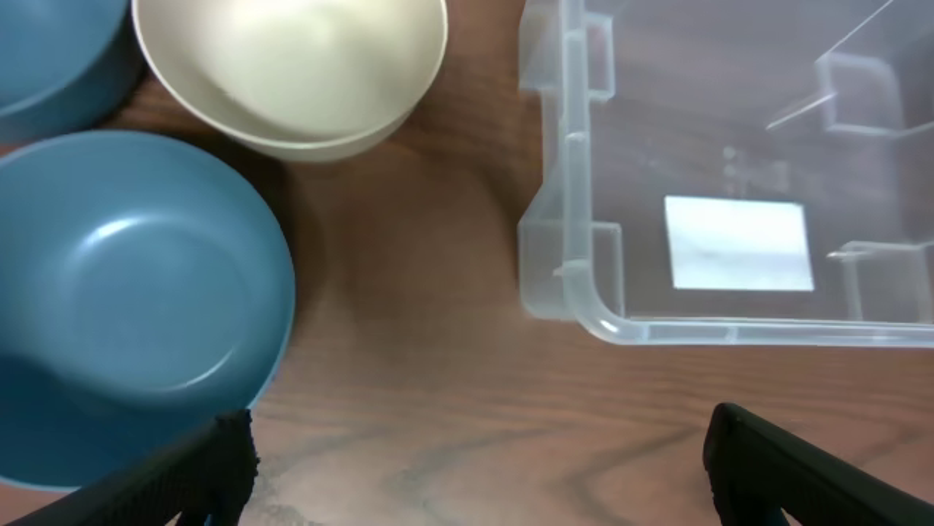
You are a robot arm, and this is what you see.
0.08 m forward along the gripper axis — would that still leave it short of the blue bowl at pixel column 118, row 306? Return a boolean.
true
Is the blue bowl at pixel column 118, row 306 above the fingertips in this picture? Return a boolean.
true
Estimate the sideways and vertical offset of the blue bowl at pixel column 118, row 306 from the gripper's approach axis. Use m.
0.20 m to the left / 0.07 m down
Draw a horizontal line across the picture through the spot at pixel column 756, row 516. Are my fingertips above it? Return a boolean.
true
